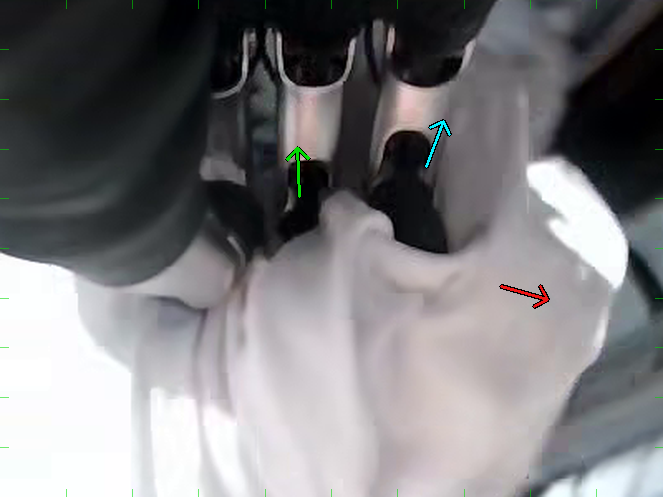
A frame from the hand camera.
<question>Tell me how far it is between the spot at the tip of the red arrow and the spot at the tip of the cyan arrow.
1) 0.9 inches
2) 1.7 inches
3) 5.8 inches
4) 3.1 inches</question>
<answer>2</answer>
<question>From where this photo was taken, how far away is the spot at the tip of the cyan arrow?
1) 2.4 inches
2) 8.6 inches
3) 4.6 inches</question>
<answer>3</answer>
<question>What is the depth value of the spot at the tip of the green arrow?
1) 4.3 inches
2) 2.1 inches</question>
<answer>1</answer>
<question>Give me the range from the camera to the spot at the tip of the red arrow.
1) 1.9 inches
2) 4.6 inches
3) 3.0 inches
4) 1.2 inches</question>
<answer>2</answer>
